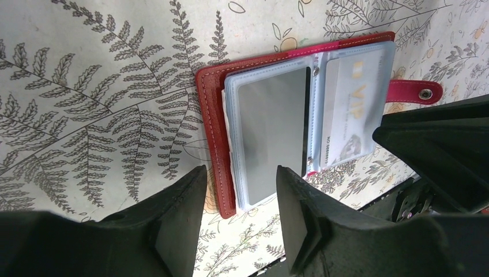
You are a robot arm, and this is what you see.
Q: Is 1.8 inches more than the distance from the fingertips to the pale VIP card?
A: No.
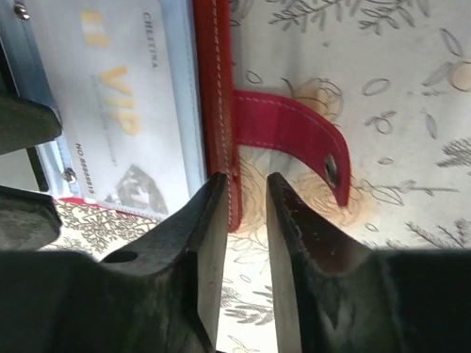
Q: Is 6.7 inches more than the distance from the fingertips to the pale VIP card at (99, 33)?
A: Yes.
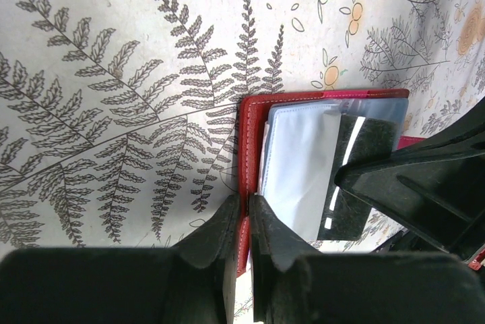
Q: Is 1.5 inches more than the distance from the fingertips to the red cover at (256, 104)?
A: No.
